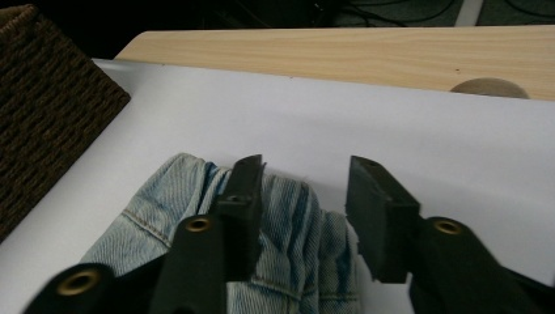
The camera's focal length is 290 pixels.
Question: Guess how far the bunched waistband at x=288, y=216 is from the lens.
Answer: 103 millimeters

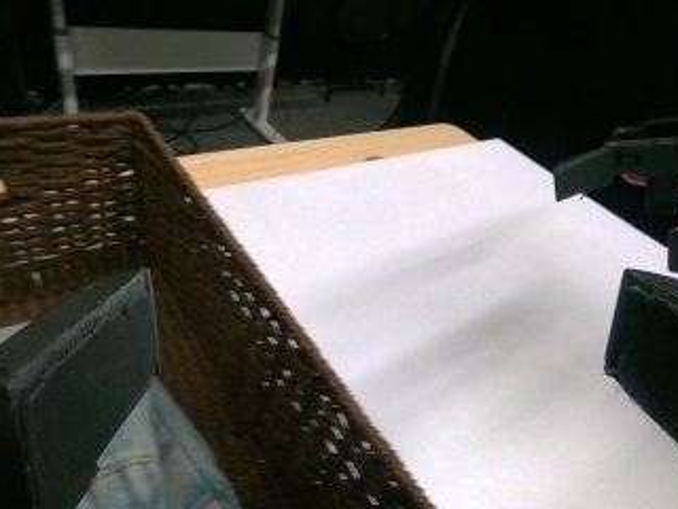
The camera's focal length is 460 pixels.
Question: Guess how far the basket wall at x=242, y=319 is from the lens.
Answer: 240 millimeters

